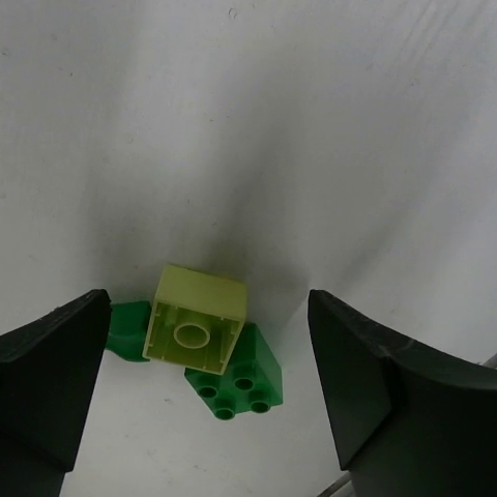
How far does the yellow-green lego @ (199, 310) sit from the gripper fingertips? I need it in cm. Tell me briefly.
=> Around 1.5 centimetres to the yellow-green lego @ (199, 310).
